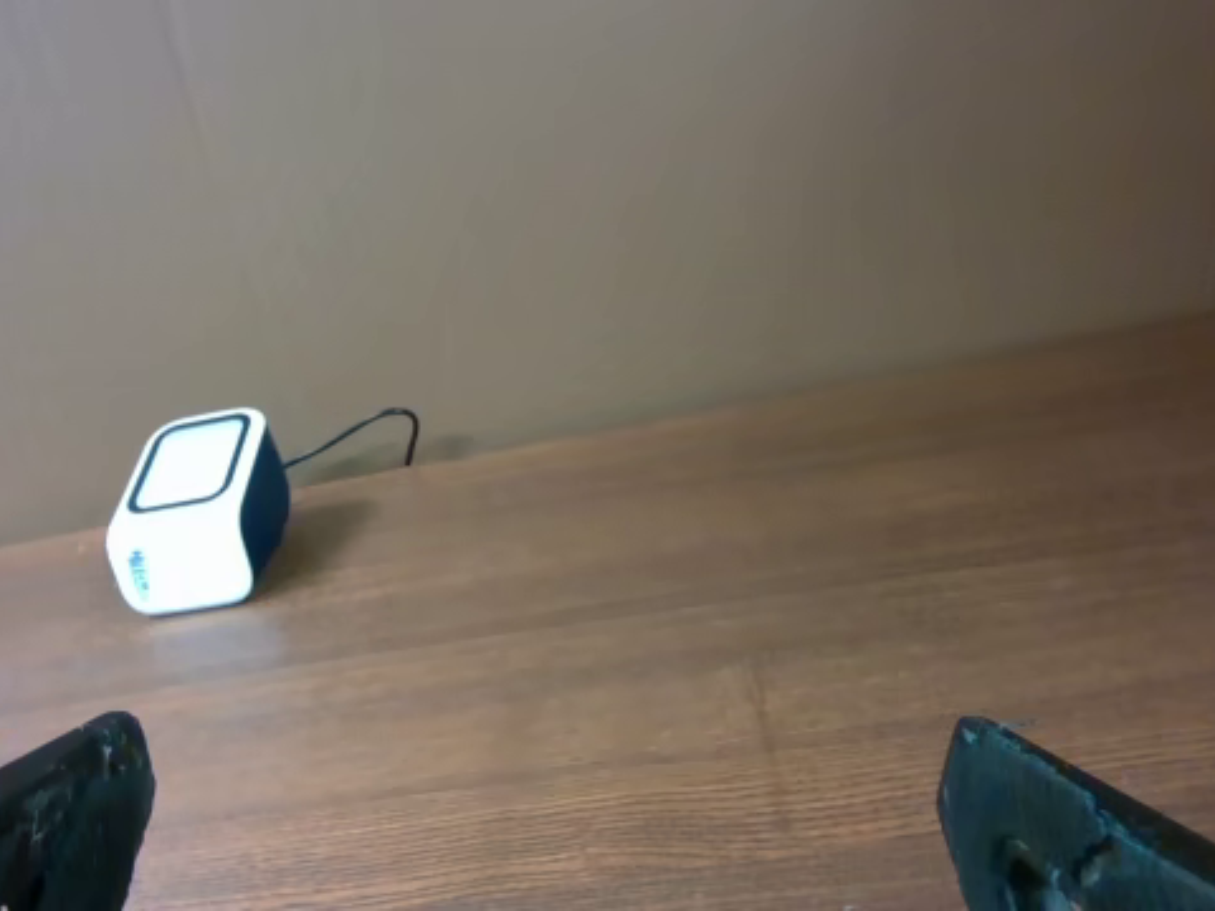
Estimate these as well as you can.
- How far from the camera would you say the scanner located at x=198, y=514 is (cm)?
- 49.7 cm
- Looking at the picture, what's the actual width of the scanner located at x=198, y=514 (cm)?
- 11.2 cm
